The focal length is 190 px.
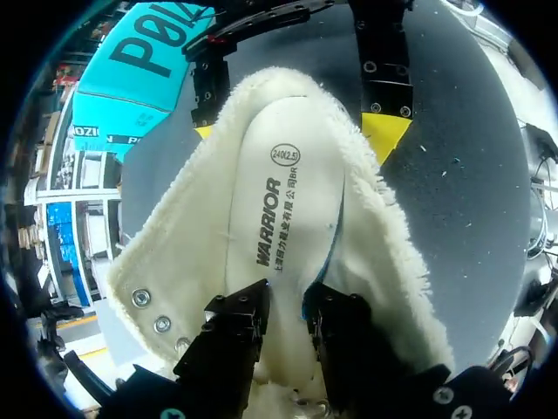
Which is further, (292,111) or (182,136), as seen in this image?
(182,136)

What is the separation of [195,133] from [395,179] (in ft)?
0.596

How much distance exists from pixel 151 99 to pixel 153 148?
0.085 metres

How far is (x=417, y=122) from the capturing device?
79 millimetres

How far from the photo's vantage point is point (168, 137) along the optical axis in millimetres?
189

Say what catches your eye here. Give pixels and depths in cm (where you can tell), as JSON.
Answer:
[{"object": "smooth cream insole", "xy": [283, 201], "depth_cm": 9.4}, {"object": "shoe", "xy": [174, 262]}]

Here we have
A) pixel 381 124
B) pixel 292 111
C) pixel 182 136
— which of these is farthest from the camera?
pixel 182 136

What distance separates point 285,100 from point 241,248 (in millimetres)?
87

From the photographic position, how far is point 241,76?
0.432ft

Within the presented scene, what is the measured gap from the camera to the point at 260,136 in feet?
0.299

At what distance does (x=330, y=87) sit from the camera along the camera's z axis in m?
0.100

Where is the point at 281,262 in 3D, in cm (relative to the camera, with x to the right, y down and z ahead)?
(-0.2, 2.6, 9.9)

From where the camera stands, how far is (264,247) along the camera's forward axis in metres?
0.101

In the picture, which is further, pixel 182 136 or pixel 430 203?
pixel 182 136

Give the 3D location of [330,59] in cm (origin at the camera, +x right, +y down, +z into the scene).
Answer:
(3.3, -11.4, 9.6)

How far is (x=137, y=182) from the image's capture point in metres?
0.249

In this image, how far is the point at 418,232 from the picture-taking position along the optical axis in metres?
0.085

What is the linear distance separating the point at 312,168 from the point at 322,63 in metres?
0.091
